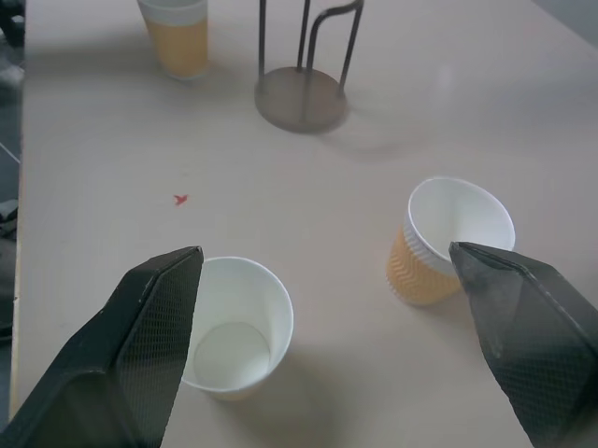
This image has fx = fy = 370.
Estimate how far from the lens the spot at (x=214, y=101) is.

40.6 centimeters

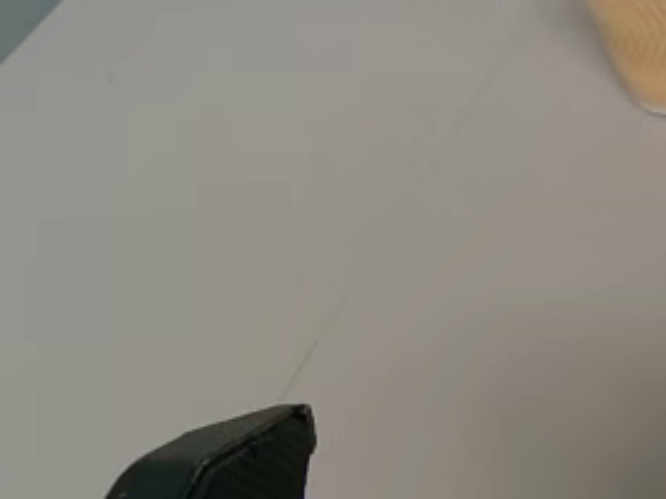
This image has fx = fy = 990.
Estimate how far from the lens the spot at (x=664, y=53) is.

34.2 centimeters

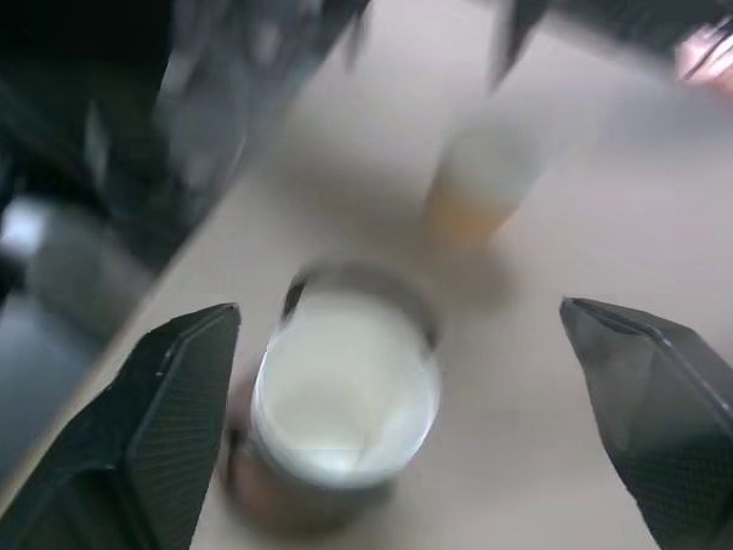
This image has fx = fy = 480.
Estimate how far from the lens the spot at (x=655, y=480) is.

7.2 centimeters

